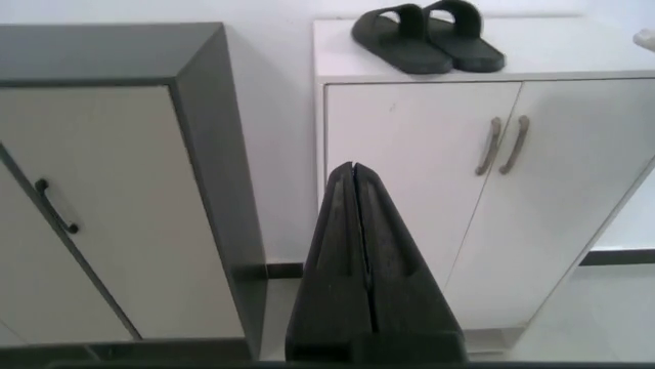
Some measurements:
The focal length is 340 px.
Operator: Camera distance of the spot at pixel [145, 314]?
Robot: Looks like 462 mm.
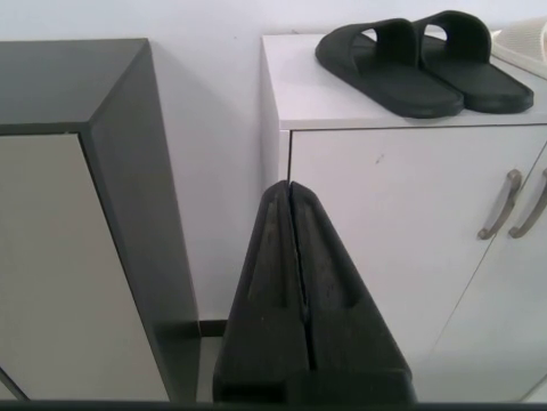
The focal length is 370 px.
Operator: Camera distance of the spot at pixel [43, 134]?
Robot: Looks like 212 mm.
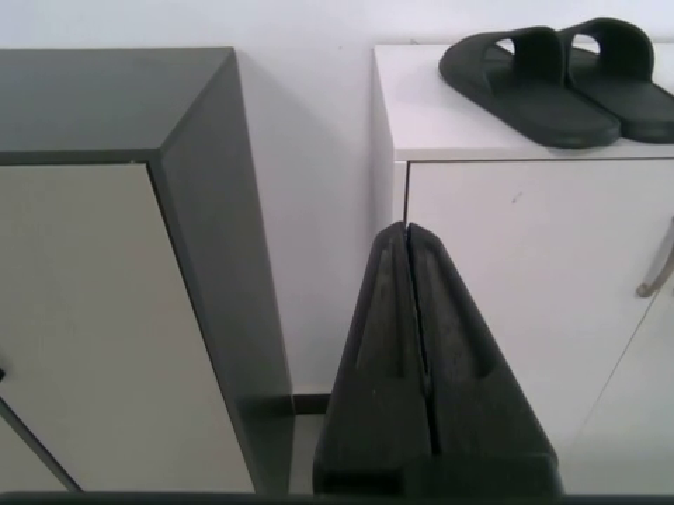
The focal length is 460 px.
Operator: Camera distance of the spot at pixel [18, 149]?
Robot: Looks like 227 mm.
